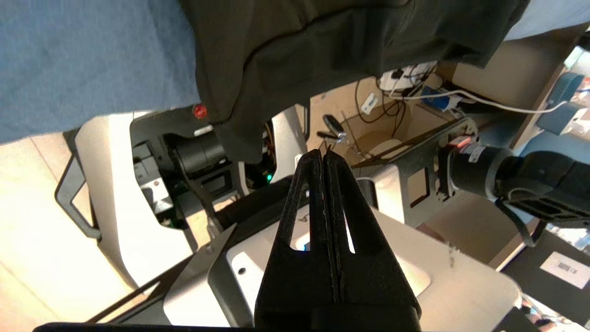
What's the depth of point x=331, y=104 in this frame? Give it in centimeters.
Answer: 124.1 centimeters
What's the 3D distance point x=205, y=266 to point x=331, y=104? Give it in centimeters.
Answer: 100.6 centimeters
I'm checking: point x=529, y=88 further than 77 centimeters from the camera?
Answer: yes
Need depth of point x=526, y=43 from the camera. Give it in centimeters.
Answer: 99.6 centimeters
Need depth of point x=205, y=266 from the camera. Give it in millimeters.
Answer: 348 millimeters
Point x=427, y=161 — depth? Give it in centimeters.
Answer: 48.6 centimeters
